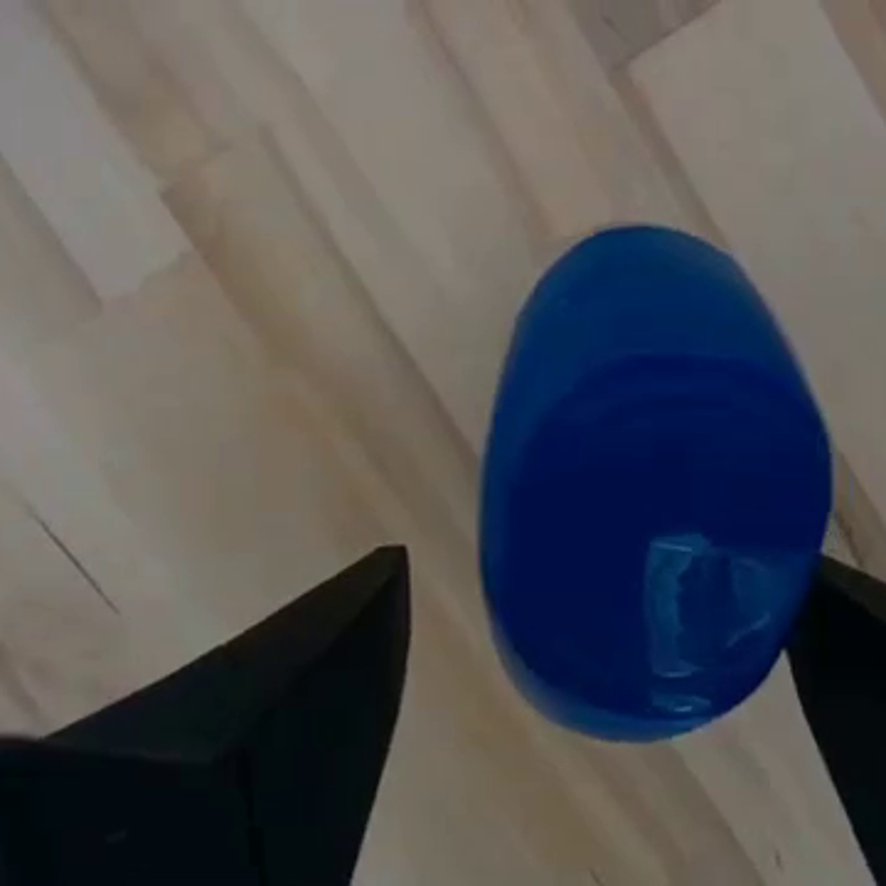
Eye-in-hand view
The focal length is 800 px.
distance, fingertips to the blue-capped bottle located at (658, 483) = 3 centimetres.
